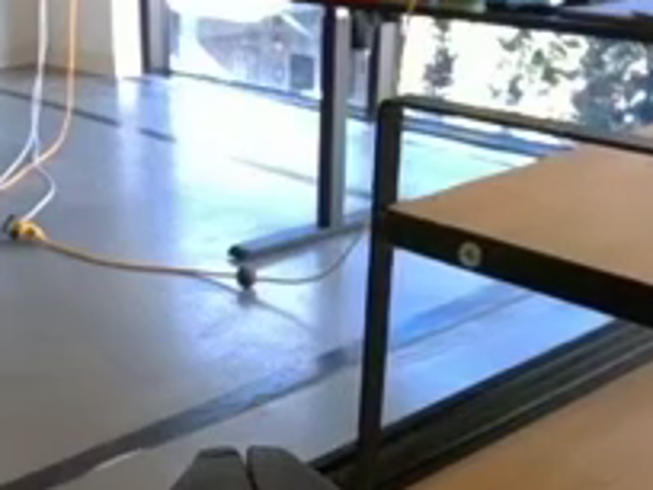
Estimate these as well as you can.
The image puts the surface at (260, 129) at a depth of 13.0 ft.
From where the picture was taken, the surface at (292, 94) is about 13.4 ft away.
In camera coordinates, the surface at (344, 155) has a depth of 9.8 ft.
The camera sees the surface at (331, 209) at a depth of 9.7 ft.
